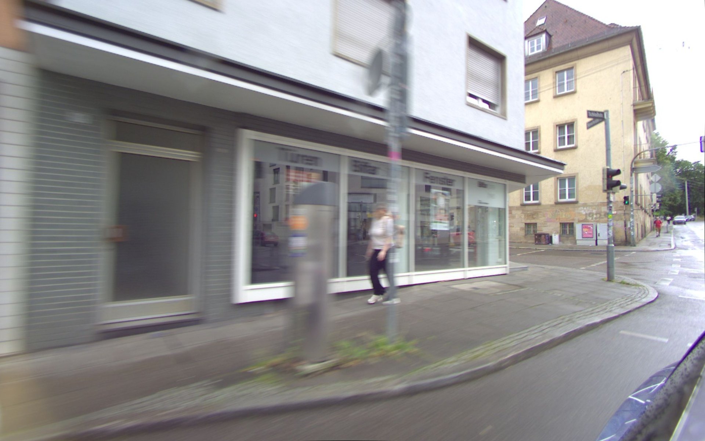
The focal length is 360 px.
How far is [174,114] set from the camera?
15.8ft

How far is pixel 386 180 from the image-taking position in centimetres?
770

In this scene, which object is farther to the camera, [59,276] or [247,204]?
[247,204]

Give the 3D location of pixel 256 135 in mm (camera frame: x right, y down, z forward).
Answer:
(-1325, -1136, 5312)

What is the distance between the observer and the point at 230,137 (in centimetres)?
524

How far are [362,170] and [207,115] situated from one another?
2.75 metres

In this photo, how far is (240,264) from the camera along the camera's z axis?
520 centimetres

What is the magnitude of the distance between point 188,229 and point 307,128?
240 cm

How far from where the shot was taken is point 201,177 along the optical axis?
5260 millimetres

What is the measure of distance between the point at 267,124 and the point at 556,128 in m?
27.2

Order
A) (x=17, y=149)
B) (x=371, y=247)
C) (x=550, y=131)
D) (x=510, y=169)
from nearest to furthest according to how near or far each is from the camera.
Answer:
1. (x=17, y=149)
2. (x=371, y=247)
3. (x=510, y=169)
4. (x=550, y=131)

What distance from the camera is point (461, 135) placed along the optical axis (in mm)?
7112

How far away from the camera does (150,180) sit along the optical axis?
4877 mm

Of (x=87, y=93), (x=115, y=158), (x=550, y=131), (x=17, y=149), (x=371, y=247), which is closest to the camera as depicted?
(x=17, y=149)

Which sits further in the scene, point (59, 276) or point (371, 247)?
point (371, 247)

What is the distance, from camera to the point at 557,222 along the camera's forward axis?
26404 mm

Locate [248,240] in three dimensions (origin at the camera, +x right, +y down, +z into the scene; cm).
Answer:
(-142, 33, 519)

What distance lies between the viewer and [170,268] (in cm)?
497

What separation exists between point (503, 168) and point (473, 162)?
1375mm

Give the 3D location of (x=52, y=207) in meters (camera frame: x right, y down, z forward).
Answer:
(-3.22, -0.09, 3.98)

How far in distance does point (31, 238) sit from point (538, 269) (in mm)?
11044

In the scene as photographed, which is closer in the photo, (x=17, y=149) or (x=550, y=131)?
(x=17, y=149)

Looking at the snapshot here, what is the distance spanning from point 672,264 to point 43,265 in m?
17.8
